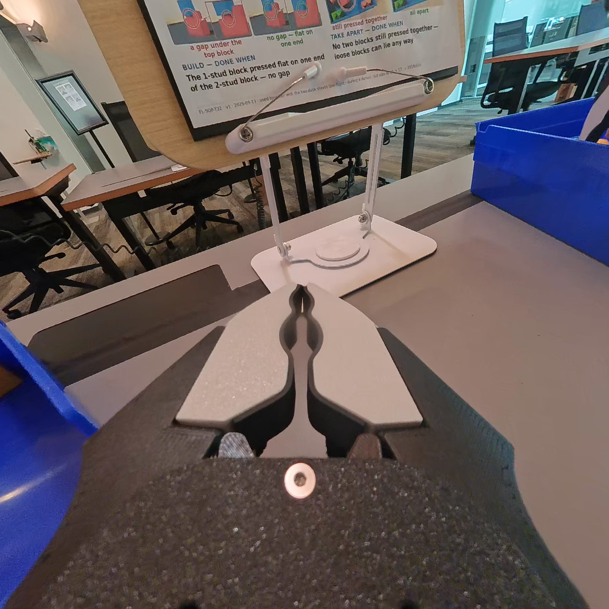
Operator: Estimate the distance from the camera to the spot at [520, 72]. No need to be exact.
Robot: In camera coordinates, the spot at [520, 72] has a depth of 94 in.
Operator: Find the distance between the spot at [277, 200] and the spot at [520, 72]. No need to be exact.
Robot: Measured in 3D, the distance from the spot at [277, 200] to the spot at [520, 72] is 104 in.
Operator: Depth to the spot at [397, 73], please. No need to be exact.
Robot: In this image, the depth of the spot at [397, 73] is roughly 9 in.
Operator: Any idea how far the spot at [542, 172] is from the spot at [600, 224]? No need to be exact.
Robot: The vector from the spot at [542, 172] to the spot at [600, 224] has a length of 4 in.
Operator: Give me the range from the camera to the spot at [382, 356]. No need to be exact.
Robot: Measured from the camera, the spot at [382, 356] is 3 in away.
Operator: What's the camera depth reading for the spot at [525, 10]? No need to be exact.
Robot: The camera's distance to the spot at [525, 10] comes out to 151 in.
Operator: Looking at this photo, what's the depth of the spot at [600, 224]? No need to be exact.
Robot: From the viewpoint of this photo, the spot at [600, 224] is 10 in away.
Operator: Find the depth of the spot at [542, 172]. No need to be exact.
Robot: The depth of the spot at [542, 172] is 12 in.
